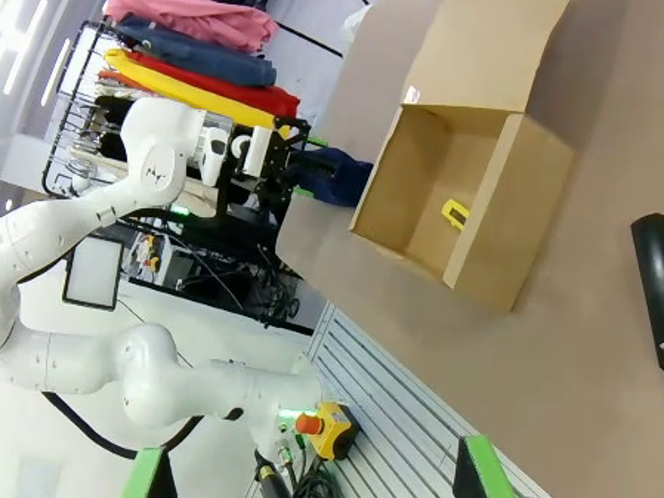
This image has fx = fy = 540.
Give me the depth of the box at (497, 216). 485 millimetres
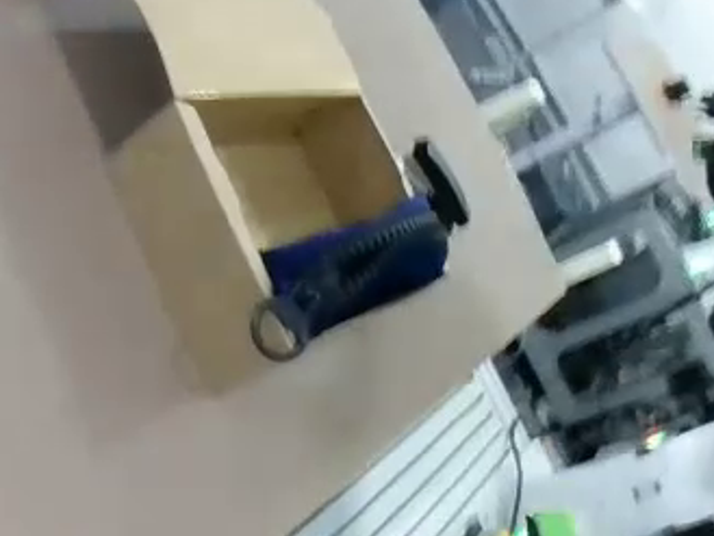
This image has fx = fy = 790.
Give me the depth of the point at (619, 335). 2732 millimetres
